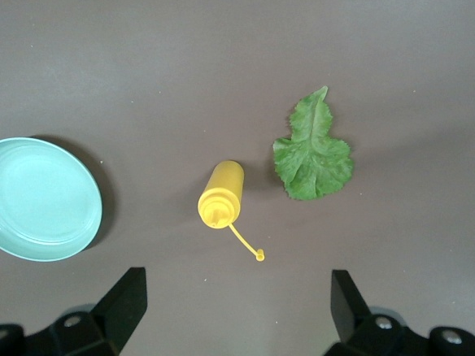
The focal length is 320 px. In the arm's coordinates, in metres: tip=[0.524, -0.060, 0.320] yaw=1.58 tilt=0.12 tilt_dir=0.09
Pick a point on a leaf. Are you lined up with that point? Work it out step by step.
Leaf: at (313, 164)
Going straight down, the gripper lands at: (250, 152)
Gap right in the image ≈ 0.094 m
Gap up in the image ≈ -0.018 m
Image right, in the arm's axes = (cos(yaw), sin(yaw)) = (cos(1.58), sin(1.58)) = (-0.009, 1.000)
Image up, in the arm's axes = (-sin(yaw), cos(yaw)) = (-1.000, -0.009)
Move = gap right × image right + gap up × image up = 0.094 × (-0.009, 1.000) + (-0.018) × (-1.000, -0.009) = (0.017, 0.094) m
Goal = tip + move = (0.524, -0.060) + (0.017, 0.094) = (0.541, 0.034) m
Length of the move = √(0.017² + 0.094²) = 0.096 m
Lined up (within 0.02 m)? 0.096 ≥ 0.02, so no
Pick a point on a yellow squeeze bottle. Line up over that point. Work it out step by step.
Yellow squeeze bottle: at (220, 201)
Going straight down, the gripper lands at: (250, 152)
Gap right in the image ≈ -0.032 m
Gap up in the image ≈ -0.024 m
Image right, in the arm's axes = (cos(yaw), sin(yaw)) = (cos(1.58), sin(1.58)) = (-0.009, 1.000)
Image up, in the arm's axes = (-sin(yaw), cos(yaw)) = (-1.000, -0.009)
Move = gap right × image right + gap up × image up = -0.032 × (-0.009, 1.000) + (-0.024) × (-1.000, -0.009) = (0.024, -0.032) m
Goal = tip + move = (0.524, -0.060) + (0.024, -0.032) = (0.548, -0.092) m
Length of the move = √(0.024² + (-0.032)²) = 0.040 m
Lined up already (within 0.02 m)? 0.040 ≥ 0.02, so no
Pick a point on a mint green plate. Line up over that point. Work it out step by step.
Mint green plate: at (50, 193)
Going straight down, the gripper lands at: (250, 152)
Gap right in the image ≈ -0.312 m
Gap up in the image ≈ -0.058 m
Image right, in the arm's axes = (cos(yaw), sin(yaw)) = (cos(1.58), sin(1.58)) = (-0.009, 1.000)
Image up, in the arm's axes = (-sin(yaw), cos(yaw)) = (-1.000, -0.009)
Move = gap right × image right + gap up × image up = -0.312 × (-0.009, 1.000) + (-0.058) × (-1.000, -0.009) = (0.061, -0.311) m
Goal = tip + move = (0.524, -0.060) + (0.061, -0.311) = (0.585, -0.371) m
Length of the move = √(0.061² + (-0.311)²) = 0.317 m
Lined up already (within 0.02 m)? 0.317 ≥ 0.02, so no
